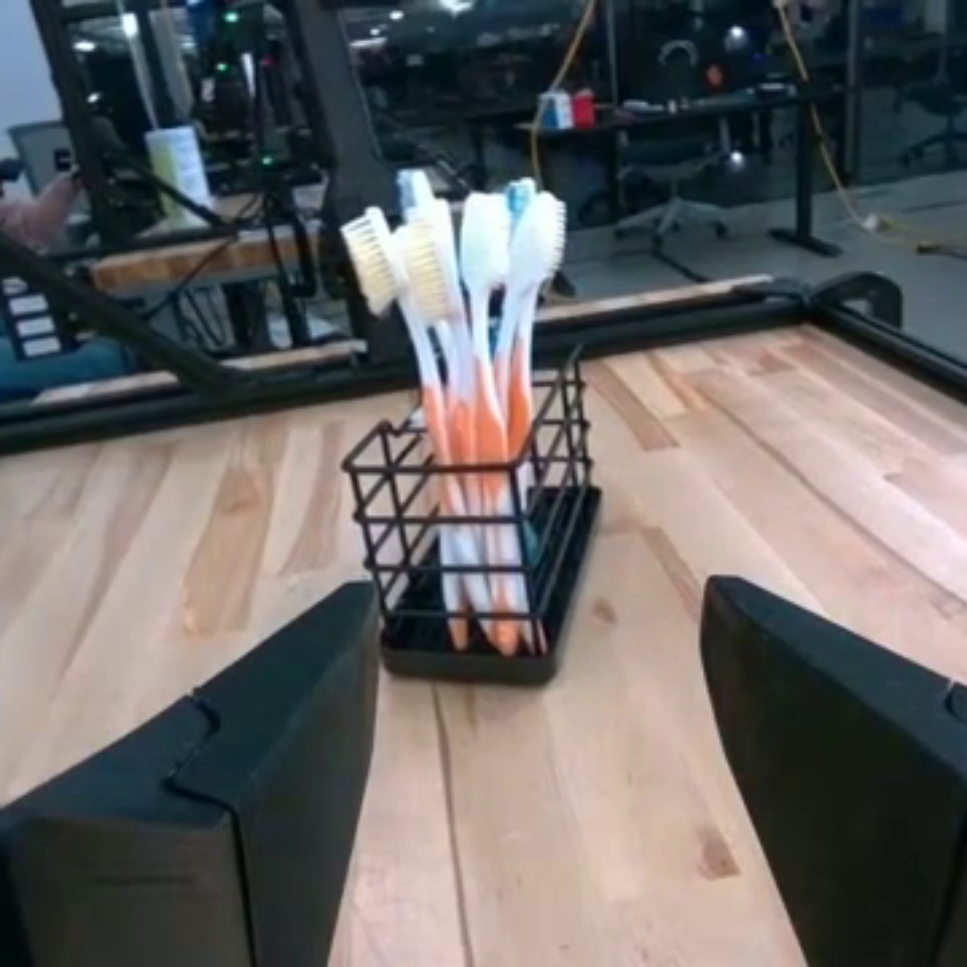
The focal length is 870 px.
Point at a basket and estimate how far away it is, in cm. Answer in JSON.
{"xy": [492, 667], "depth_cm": 36.1}
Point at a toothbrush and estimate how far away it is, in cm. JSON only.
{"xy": [374, 251], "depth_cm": 29.8}
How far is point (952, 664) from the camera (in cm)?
33.8
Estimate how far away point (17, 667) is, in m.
0.427
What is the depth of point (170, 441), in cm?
70.2
